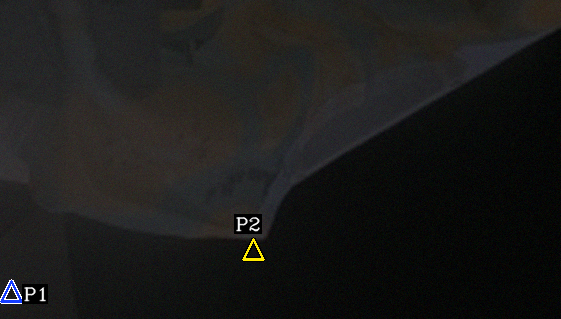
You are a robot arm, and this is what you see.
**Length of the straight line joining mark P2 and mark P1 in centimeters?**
59.6 centimetres

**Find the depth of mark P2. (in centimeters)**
173.2 centimetres

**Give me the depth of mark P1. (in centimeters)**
165.1 centimetres

